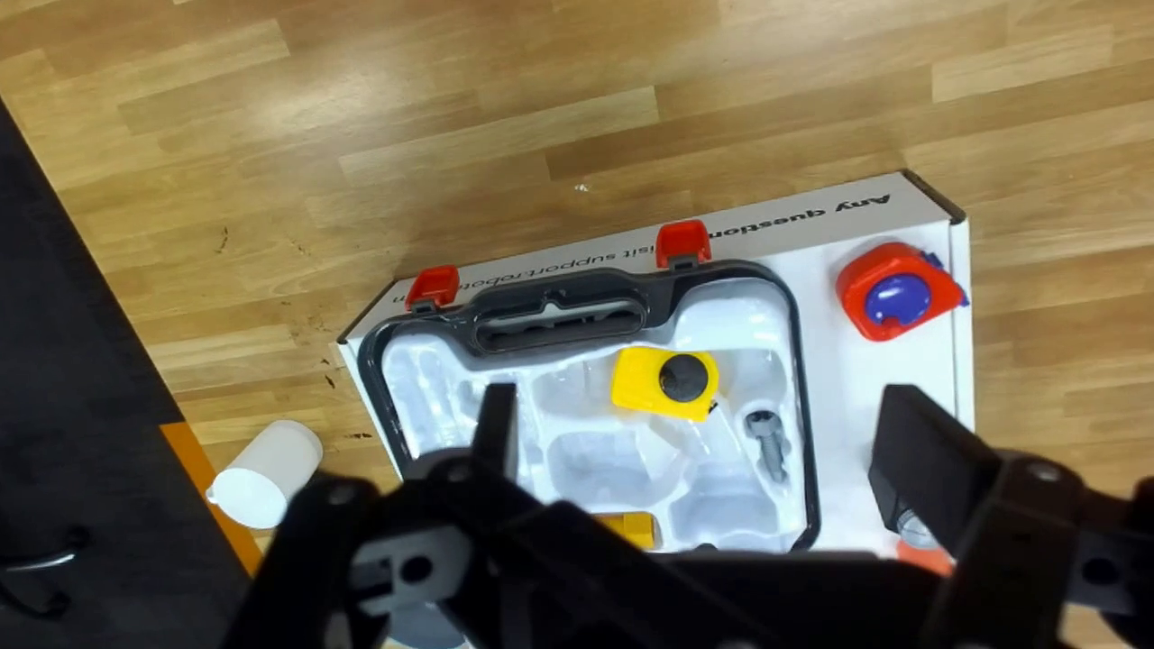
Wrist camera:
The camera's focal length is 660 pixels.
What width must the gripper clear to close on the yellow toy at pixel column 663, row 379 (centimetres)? ~4.1 centimetres
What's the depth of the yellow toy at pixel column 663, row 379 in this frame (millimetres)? ~408 millimetres
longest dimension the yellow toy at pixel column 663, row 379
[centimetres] ~6.4 centimetres
